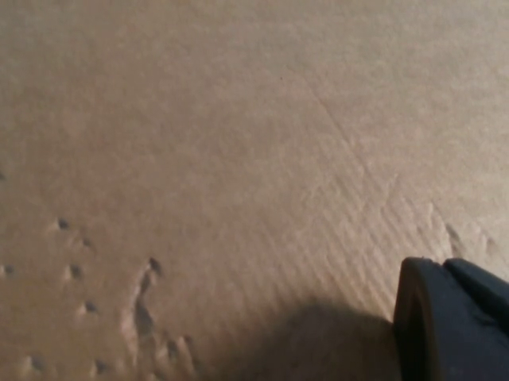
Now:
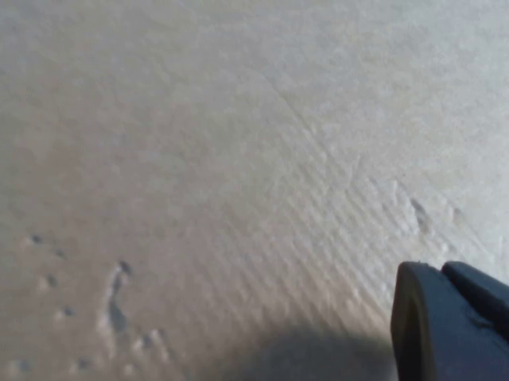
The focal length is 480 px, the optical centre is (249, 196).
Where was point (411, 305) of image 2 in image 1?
on the gripper
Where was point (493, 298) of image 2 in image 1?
on the gripper
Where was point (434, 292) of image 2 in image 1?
on the gripper
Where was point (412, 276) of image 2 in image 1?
on the gripper
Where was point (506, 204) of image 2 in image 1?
out of view
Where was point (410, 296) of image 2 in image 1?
on the gripper
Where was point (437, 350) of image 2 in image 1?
on the gripper
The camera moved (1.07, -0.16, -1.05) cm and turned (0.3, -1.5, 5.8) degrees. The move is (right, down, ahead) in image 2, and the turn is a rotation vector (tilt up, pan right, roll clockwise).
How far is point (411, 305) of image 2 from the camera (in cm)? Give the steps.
Same point in image 1: it moves with the camera, so can't triangulate
Depth: about 9.3 cm
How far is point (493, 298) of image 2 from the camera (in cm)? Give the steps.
Same point in image 1: it moves with the camera, so can't triangulate
Depth: about 9.1 cm
